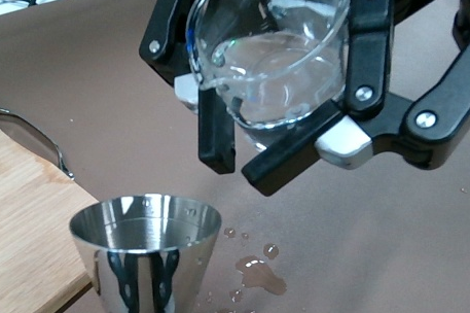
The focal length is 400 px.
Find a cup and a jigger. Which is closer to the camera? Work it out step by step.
Cup: at (268, 21), depth ≈ 15.1 cm
Jigger: at (138, 275), depth ≈ 10.9 cm
Comparison: 10.9 < 15.1
Closer: jigger
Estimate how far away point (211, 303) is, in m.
0.247
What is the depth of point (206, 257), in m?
0.121
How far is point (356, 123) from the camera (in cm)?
13.8
